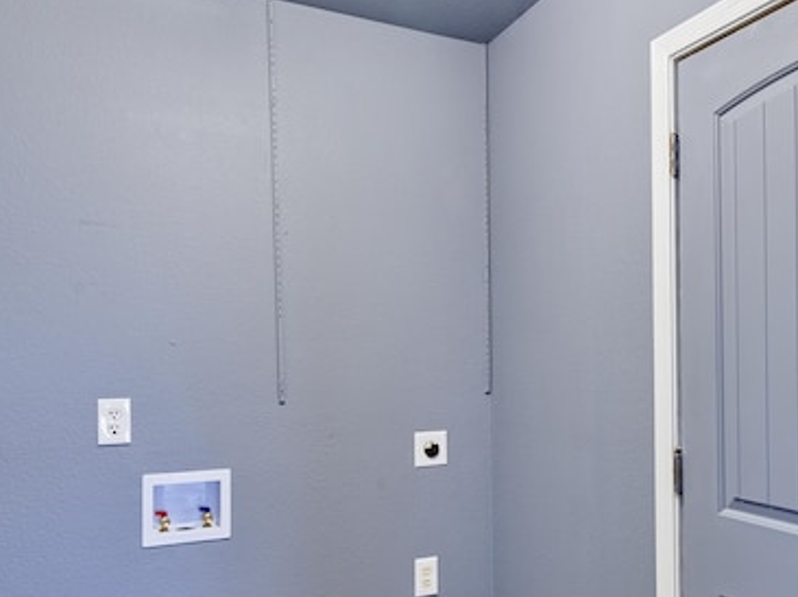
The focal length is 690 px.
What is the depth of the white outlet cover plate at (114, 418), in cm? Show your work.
Edges: (114, 398), (114, 446)
True size: about 13.3 cm
Size in pixels = 446 - 398 = 48 px
Depth = focal length * true size / size in pixels = 690 * 13.3 / 48 = 191.2 cm
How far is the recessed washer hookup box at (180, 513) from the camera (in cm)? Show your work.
Edges: (141, 508), (231, 508)
True size: about 26.2 cm
Size in pixels = 231 - 141 = 90 px
Depth = focal length * true size / size in pixels = 690 * 26.2 / 90 = 200.9 cm
